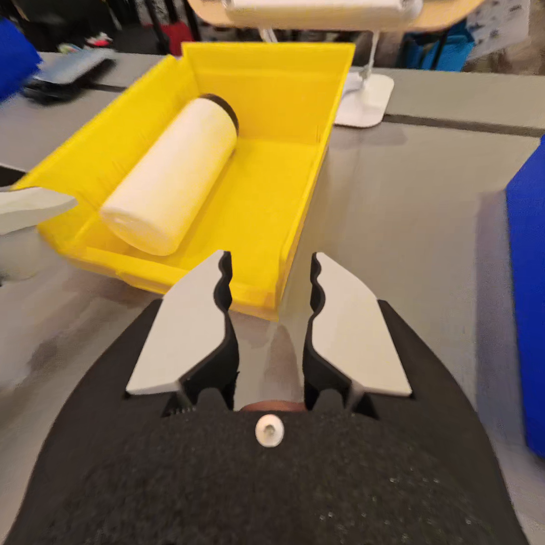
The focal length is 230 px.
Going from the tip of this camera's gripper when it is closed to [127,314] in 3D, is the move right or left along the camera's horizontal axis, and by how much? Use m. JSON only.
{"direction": "left", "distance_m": 0.141}

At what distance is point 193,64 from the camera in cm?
29.7

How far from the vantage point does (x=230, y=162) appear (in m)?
0.33

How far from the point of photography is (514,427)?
0.514 ft

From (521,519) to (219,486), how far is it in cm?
21.1

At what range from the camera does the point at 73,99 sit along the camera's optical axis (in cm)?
47.3

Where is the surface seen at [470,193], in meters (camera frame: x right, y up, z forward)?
(0.227, 0.091, 0.263)

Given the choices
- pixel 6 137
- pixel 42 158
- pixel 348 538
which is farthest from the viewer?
pixel 6 137

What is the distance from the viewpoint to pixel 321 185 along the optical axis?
290mm

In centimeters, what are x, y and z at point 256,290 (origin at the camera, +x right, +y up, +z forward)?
(-1.2, -1.3, 16.8)

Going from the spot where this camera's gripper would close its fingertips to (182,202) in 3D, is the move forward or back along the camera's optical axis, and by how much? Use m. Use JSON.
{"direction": "forward", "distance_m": 0.078}

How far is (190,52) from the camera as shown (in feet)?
0.94

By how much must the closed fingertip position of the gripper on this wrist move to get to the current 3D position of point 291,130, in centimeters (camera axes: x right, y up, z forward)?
(2.7, 19.0, 18.1)

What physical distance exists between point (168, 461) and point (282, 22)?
394 mm

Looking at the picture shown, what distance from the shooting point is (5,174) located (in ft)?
0.58

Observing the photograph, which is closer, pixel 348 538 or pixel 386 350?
pixel 348 538

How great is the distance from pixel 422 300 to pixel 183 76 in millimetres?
379

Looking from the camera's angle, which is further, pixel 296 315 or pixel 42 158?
pixel 42 158

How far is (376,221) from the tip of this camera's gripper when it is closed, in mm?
168

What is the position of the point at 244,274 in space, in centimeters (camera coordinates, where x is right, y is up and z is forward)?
(-2.9, -0.2, 23.4)

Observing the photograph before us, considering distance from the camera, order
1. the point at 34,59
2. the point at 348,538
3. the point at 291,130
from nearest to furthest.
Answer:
1. the point at 348,538
2. the point at 291,130
3. the point at 34,59

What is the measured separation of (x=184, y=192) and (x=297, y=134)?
0.20m

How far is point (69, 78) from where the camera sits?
17.74 inches

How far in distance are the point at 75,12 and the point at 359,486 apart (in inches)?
83.50

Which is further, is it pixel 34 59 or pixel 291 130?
pixel 34 59

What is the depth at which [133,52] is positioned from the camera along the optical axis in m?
1.20

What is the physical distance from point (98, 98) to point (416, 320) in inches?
26.52
